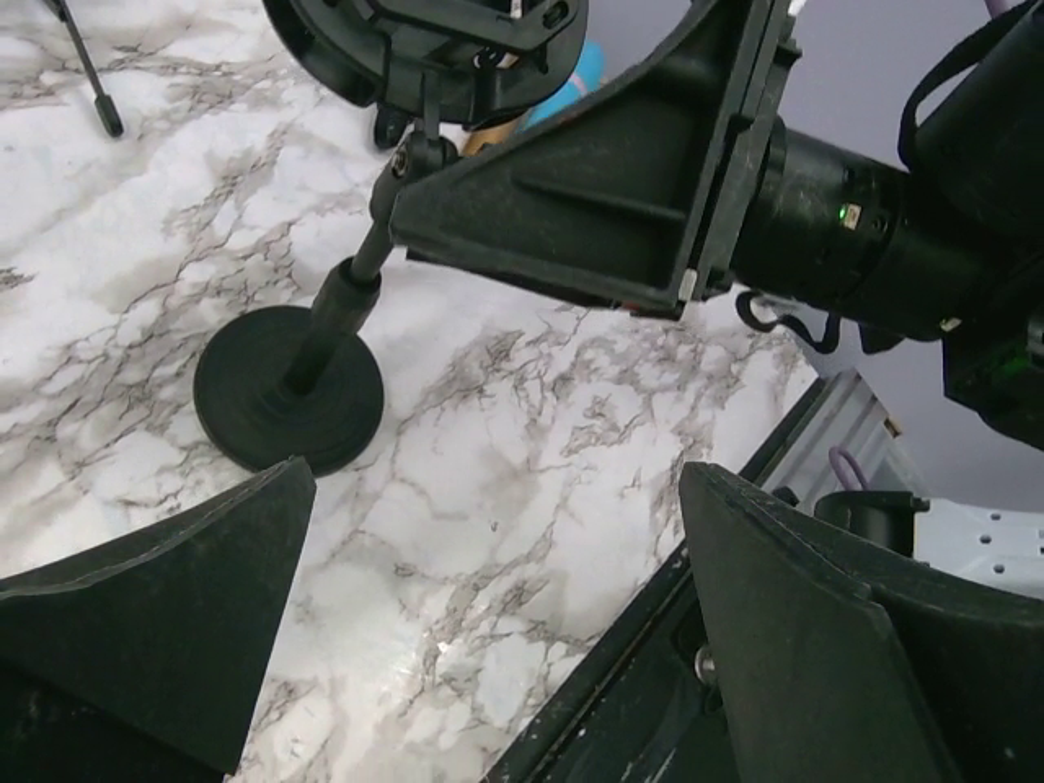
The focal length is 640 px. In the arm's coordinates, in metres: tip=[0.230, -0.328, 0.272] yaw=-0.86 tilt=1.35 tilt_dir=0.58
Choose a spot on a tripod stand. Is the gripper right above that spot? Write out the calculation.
Tripod stand: at (103, 101)
Going straight down, the gripper lands at: (285, 605)
Error right in the image: about -0.152 m
Error up in the image: about 0.275 m
Image right, in the arm's axes = (cos(yaw), sin(yaw)) = (cos(-0.86), sin(-0.86)) = (0.652, -0.758)
Image up, in the arm's axes = (-sin(yaw), cos(yaw)) = (0.758, 0.652)
Move = error right * image right + error up * image up = -0.152 * (0.652, -0.758) + 0.275 * (0.758, 0.652) = (0.109, 0.295) m
Goal = tip + move = (0.230, -0.328) + (0.109, 0.295) = (0.339, -0.033) m
Distance to move = sqrt(0.109^2 + 0.295^2) = 0.314 m
Lined up (within 0.02 m)? 0.314 >= 0.02, so no
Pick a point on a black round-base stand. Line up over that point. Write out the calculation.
Black round-base stand: at (263, 423)
Going straight down, the gripper lands at: (285, 605)
Error right in the image: about -0.030 m
Error up in the image: about 0.096 m
Image right, in the arm's axes = (cos(yaw), sin(yaw)) = (cos(-0.86), sin(-0.86)) = (0.652, -0.758)
Image up, in the arm's axes = (-sin(yaw), cos(yaw)) = (0.758, 0.652)
Move = error right * image right + error up * image up = -0.030 * (0.652, -0.758) + 0.096 * (0.758, 0.652) = (0.053, 0.085) m
Goal = tip + move = (0.230, -0.328) + (0.053, 0.085) = (0.283, -0.243) m
Distance to move = sqrt(0.053^2 + 0.085^2) = 0.100 m
Lined up already (within 0.02 m)? 0.100 >= 0.02, so no
